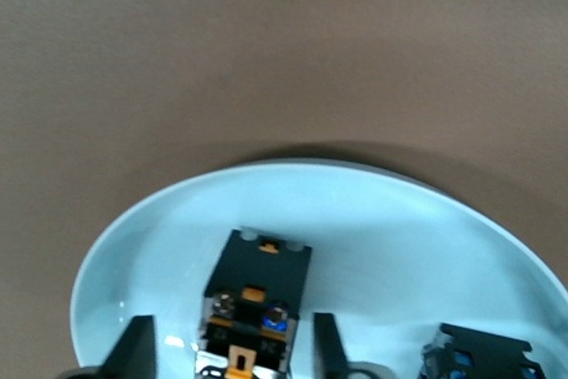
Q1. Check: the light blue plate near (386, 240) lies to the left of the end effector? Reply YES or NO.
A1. NO.

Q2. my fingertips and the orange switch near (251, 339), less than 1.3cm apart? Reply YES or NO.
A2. NO.

